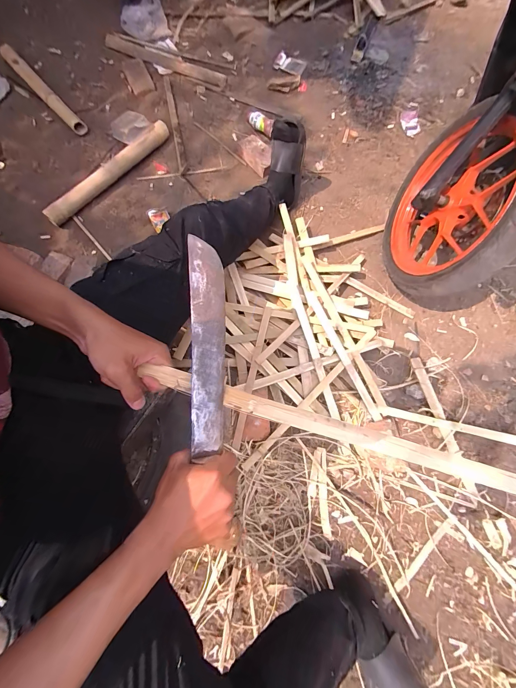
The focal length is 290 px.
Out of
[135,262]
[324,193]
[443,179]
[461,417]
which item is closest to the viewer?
[135,262]

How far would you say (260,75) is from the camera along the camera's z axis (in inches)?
48.98

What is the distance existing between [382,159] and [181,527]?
1316mm

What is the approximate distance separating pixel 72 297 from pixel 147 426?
0.362 meters

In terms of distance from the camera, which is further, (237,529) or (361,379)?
(361,379)

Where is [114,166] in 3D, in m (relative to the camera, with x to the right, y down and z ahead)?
(-0.524, -0.650, 1.078)

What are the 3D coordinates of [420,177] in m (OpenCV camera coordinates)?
(0.499, -0.512, 0.907)

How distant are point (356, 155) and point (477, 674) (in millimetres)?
1539

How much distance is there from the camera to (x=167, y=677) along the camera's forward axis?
350 millimetres

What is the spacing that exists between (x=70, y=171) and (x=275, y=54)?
0.996 metres

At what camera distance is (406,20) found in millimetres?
1427

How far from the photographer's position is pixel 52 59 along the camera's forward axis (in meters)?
1.326

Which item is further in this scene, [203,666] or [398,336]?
[398,336]

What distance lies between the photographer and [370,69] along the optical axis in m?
1.206

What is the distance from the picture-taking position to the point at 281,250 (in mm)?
929

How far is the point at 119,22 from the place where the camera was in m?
1.299

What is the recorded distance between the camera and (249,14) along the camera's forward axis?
135.3 centimetres

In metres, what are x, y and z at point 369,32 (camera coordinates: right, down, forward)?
(0.514, -1.436, 1.356)

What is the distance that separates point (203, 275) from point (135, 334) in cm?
11.5

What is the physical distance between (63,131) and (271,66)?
2.950 feet

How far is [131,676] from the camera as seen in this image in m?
0.342

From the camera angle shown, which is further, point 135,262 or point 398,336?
point 398,336

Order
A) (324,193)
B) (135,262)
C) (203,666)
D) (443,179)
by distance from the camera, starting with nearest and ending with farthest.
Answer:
(203,666) < (135,262) < (443,179) < (324,193)
